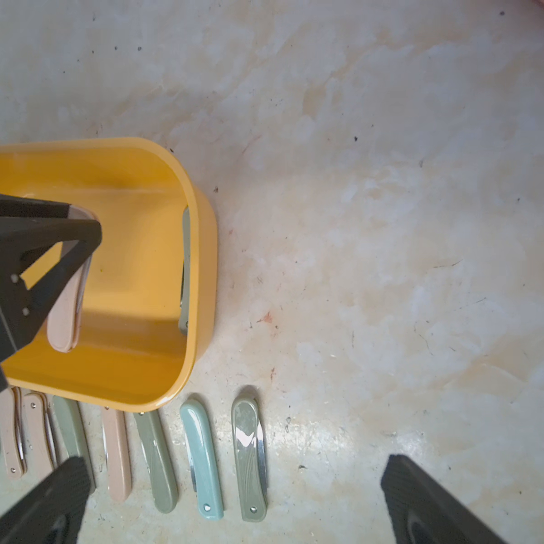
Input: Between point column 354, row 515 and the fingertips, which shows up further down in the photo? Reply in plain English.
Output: Point column 354, row 515 is further down in the photo.
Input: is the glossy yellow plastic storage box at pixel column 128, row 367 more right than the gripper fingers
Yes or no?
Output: No
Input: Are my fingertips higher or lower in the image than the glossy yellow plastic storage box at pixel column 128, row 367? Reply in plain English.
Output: In the image, the fingertips appear lower than the glossy yellow plastic storage box at pixel column 128, row 367.
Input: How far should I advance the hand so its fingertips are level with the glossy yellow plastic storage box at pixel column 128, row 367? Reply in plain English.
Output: It's 127 mm.
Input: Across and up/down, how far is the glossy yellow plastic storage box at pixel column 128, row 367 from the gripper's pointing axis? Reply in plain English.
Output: You'd move 90 mm left and 78 mm down.
